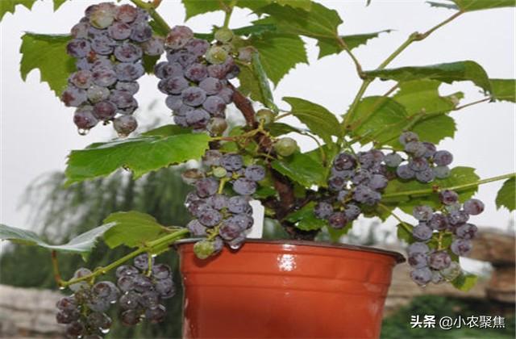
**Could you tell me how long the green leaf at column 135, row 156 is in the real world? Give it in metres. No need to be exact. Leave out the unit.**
0.13

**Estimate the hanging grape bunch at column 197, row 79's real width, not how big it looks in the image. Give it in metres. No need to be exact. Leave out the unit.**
0.07

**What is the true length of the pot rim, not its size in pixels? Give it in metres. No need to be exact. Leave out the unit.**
0.23

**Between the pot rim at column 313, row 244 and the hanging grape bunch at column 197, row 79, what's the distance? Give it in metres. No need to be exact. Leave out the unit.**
0.20

